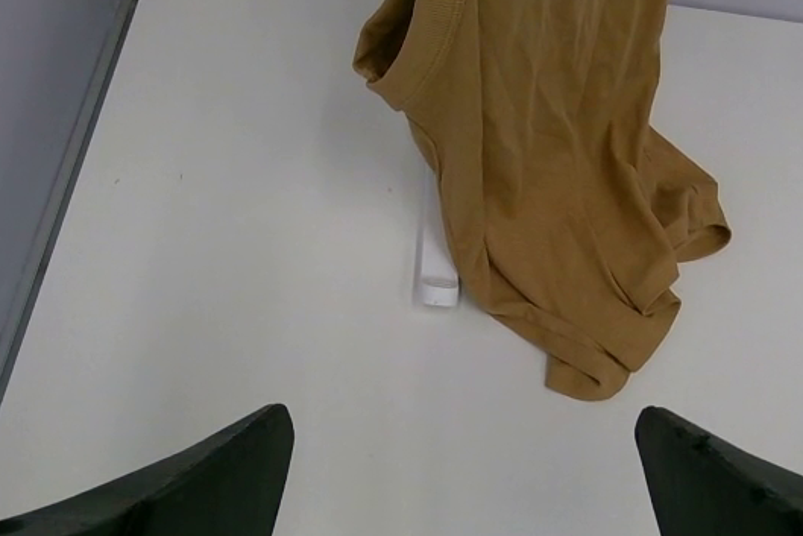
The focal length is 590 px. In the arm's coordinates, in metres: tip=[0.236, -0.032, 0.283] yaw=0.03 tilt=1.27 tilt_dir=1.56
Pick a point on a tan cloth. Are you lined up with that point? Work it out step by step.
Tan cloth: pixel (521, 76)
Going straight down, the gripper lands at: (421, 528)
Offset right in the image ≈ 0.046 m
Offset up in the image ≈ 0.269 m
Image right, in the arm's axes = (cos(yaw), sin(yaw)) = (cos(0.03), sin(0.03)) = (1.000, 0.030)
Image up, in the arm's axes = (-sin(yaw), cos(yaw)) = (-0.030, 1.000)
Move = offset right * image right + offset up * image up = 0.046 * (1.000, 0.030) + 0.269 * (-0.030, 1.000) = (0.038, 0.270) m
Target = tip + move = (0.236, -0.032) + (0.038, 0.270) = (0.274, 0.238) m
Distance to move = sqrt(0.038^2 + 0.270^2) = 0.273 m
Lined up (within 0.02 m)? 0.273 >= 0.02, so no
